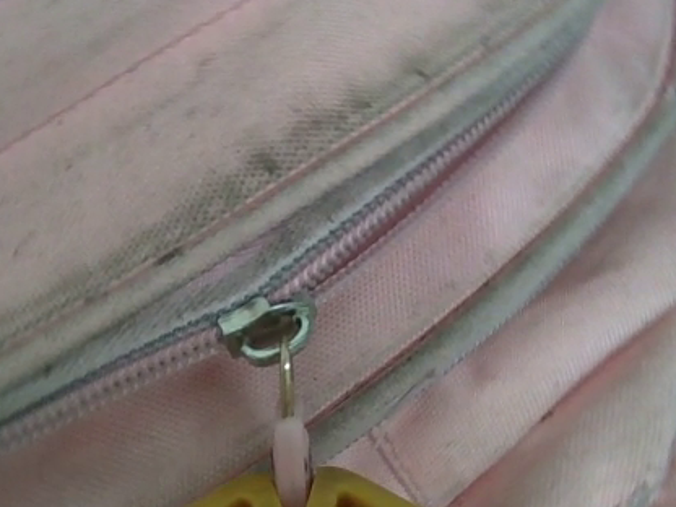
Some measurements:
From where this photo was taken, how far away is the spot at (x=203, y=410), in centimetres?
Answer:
9.2 centimetres.
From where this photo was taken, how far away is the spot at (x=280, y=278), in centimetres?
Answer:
8.6 centimetres.
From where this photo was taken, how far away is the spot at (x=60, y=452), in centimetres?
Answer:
8.9 centimetres.
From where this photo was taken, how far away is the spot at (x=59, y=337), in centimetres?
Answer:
8.0 centimetres.
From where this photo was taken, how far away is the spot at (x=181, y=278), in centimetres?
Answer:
8.3 centimetres.
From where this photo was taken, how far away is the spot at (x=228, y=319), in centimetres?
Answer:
8.3 centimetres.
